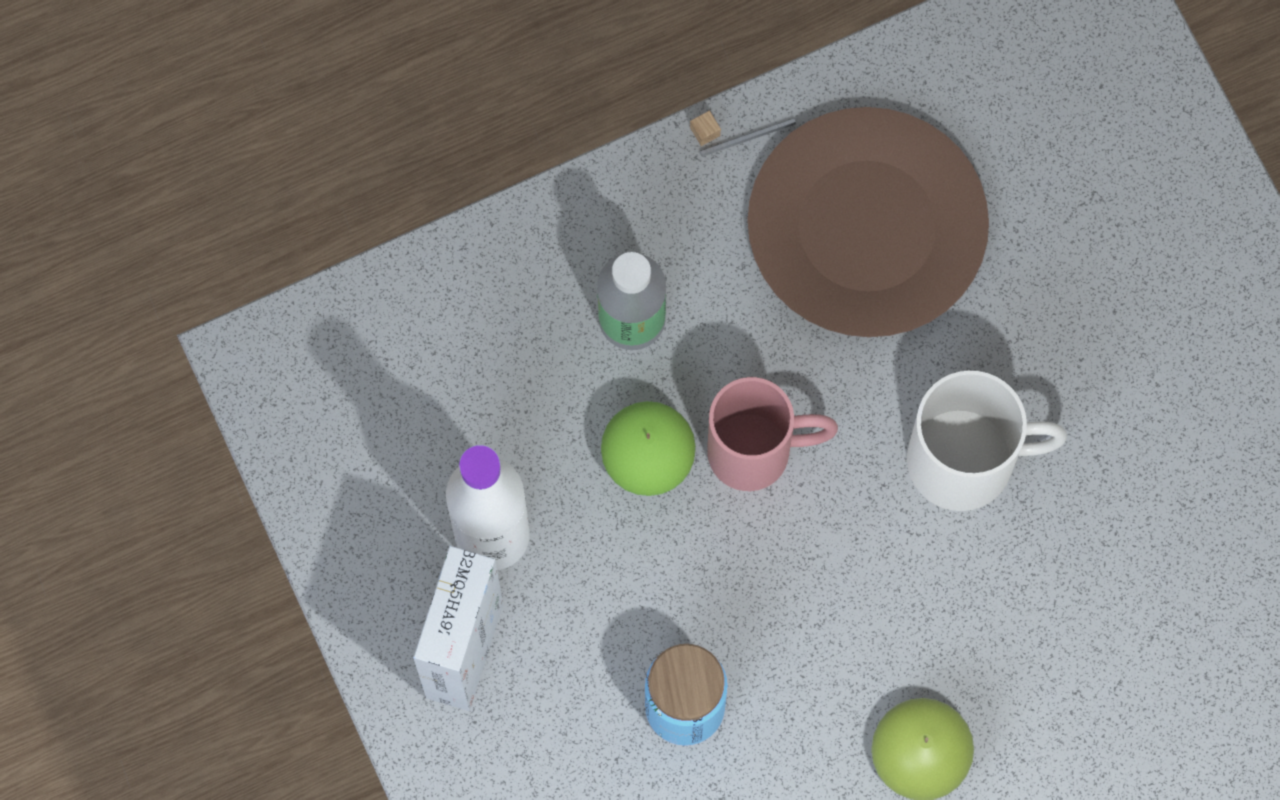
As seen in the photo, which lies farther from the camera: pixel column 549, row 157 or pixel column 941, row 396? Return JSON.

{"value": "pixel column 549, row 157"}

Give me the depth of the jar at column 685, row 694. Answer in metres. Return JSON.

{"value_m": 2.84}

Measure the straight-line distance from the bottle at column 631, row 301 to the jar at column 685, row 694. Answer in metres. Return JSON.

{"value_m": 0.32}

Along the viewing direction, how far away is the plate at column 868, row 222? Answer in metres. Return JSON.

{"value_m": 3.06}

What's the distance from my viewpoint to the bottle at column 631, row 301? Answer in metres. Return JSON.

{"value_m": 2.93}

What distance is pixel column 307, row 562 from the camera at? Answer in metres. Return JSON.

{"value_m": 2.99}

